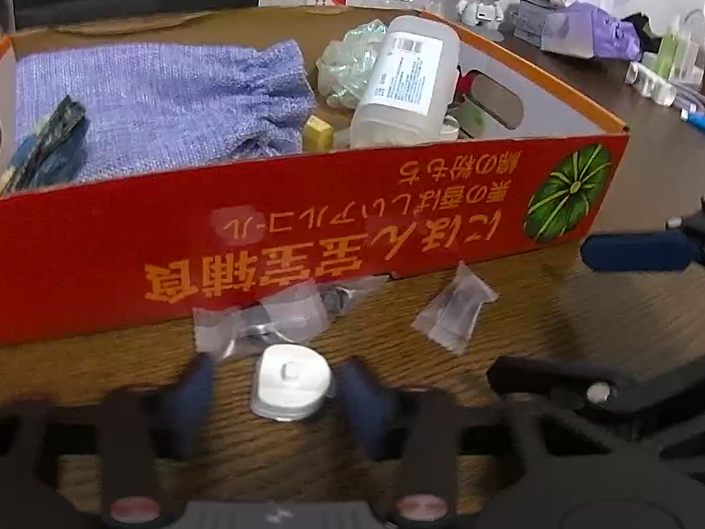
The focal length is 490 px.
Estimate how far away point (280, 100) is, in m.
0.220
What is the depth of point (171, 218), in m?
0.158
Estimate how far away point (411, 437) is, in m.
0.081
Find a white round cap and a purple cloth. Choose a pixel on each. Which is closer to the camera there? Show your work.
White round cap: pixel (290, 381), depth ≈ 16.3 cm
Purple cloth: pixel (160, 108), depth ≈ 22.1 cm
Comparison: 16.3 < 22.1
Answer: white round cap
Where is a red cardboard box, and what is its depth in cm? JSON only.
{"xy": [259, 260], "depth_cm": 18.2}
